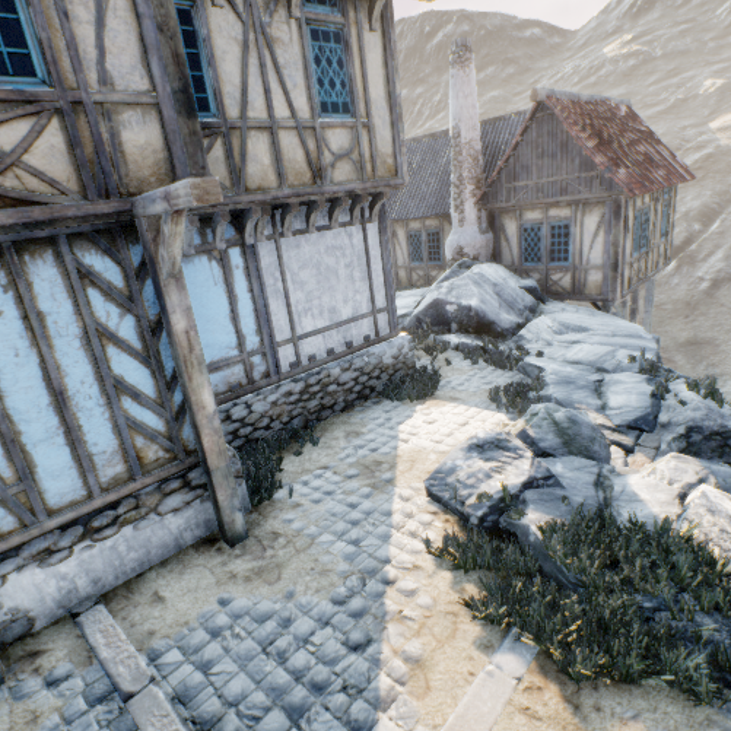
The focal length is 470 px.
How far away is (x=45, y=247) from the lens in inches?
173

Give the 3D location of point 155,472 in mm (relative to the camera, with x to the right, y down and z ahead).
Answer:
(-2482, 1251, 5419)

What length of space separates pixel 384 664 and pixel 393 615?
1.70 ft

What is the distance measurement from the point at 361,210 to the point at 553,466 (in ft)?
18.7

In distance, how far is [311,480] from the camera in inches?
273

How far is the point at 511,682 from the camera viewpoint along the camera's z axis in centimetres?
379

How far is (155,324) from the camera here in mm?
5190

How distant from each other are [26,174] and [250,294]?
12.4ft

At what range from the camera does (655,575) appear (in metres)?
4.15

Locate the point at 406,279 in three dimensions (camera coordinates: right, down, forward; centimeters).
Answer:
(171, -369, 2002)

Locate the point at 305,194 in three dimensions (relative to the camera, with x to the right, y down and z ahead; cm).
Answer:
(-95, -268, 729)

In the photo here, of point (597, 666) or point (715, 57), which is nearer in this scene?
point (597, 666)

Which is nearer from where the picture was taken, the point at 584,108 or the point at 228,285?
the point at 228,285

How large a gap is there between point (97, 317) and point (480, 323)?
30.1 ft

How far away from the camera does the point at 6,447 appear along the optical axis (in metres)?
4.43

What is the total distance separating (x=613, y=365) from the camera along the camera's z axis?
351 inches

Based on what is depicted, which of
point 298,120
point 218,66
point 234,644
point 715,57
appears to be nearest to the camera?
point 234,644

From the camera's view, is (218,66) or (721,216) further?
(721,216)

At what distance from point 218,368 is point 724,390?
2970 cm

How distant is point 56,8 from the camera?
399cm

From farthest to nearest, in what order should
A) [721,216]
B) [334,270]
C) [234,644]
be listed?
[721,216] → [334,270] → [234,644]

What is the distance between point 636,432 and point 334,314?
5339 mm

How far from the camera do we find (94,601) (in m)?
5.04
